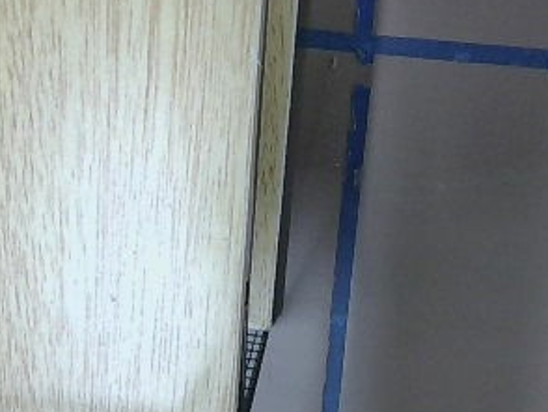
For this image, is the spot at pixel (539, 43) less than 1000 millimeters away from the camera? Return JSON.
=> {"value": true}
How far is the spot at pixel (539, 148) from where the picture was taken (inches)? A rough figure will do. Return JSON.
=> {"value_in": 18}
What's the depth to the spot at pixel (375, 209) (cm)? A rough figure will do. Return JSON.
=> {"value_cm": 48}
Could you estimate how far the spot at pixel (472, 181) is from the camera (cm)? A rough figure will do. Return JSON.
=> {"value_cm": 47}
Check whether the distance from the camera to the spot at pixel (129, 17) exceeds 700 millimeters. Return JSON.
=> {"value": false}
